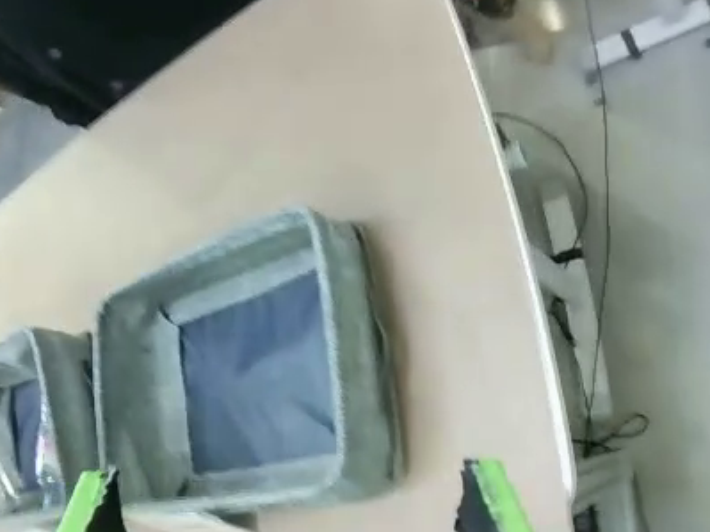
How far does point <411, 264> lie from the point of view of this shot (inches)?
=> 20.5 in
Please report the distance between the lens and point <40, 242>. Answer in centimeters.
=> 87.6 cm
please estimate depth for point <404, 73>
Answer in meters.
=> 0.558 m
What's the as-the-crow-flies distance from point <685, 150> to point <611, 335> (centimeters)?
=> 41.4 cm
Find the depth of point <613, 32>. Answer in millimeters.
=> 1331 mm
